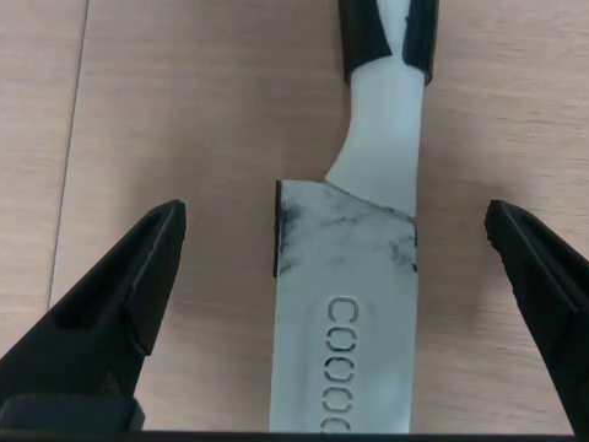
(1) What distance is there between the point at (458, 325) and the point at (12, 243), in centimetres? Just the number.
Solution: 15.7
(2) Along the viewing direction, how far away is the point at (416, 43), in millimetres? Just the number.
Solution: 124
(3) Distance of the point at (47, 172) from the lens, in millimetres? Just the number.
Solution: 146
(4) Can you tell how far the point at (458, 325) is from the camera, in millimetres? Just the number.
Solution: 132
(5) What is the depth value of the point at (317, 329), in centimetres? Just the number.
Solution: 11.9
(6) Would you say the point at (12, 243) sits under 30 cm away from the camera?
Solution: Yes.
